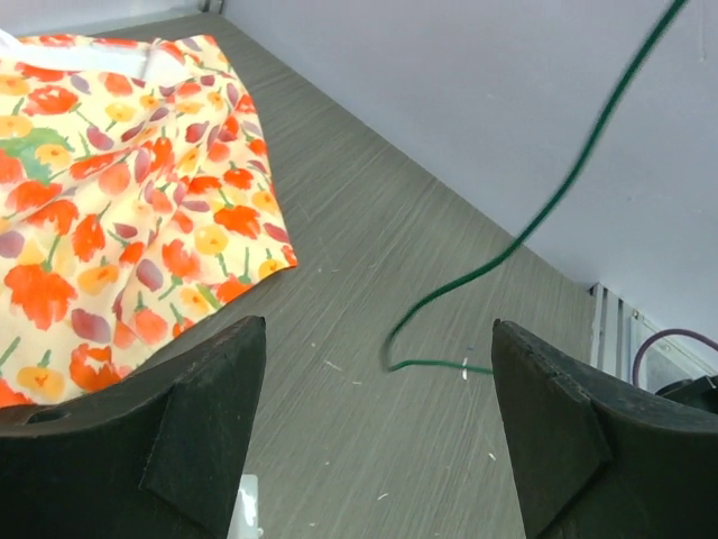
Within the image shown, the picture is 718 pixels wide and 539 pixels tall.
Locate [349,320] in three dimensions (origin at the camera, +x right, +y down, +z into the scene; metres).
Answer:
(-0.009, 0.049, 0.470)

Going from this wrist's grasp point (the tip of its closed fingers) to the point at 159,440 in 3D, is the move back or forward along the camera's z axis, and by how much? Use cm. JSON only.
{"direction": "back", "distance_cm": 6.7}

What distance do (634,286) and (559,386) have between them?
72.7 cm

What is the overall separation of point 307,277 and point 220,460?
36.8cm

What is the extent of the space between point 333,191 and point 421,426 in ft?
0.95

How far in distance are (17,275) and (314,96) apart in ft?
1.56

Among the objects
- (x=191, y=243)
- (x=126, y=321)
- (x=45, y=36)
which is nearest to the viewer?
(x=126, y=321)

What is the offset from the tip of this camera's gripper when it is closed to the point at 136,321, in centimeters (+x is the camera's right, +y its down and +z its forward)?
(-16.9, 2.0, 21.5)

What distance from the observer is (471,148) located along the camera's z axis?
2.274ft

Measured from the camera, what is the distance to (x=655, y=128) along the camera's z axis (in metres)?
0.59

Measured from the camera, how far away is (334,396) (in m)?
0.41

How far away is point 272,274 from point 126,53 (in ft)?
1.04

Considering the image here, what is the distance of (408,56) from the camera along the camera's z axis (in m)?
0.67

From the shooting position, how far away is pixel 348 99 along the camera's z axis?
72.3cm

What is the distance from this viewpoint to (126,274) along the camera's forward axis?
0.35 meters

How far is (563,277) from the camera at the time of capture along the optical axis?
2.279 feet

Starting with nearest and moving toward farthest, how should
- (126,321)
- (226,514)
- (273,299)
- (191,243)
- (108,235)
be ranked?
1. (226,514)
2. (126,321)
3. (108,235)
4. (191,243)
5. (273,299)

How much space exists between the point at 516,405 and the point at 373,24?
2.160 ft

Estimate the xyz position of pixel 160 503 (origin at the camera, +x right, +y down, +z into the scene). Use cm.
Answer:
(-3.3, 3.9, 8.3)

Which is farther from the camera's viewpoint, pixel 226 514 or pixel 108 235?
pixel 108 235

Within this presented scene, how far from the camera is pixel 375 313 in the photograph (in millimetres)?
490

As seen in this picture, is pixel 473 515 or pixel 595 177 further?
pixel 595 177

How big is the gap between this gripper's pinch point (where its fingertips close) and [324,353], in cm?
29.2

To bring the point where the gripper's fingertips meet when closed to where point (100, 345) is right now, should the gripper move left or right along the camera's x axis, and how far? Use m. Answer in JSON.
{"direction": "left", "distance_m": 0.174}

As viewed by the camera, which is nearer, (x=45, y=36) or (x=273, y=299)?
(x=273, y=299)

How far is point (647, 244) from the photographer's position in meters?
0.67

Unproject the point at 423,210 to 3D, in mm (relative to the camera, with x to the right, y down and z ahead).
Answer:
(86, -78, 643)
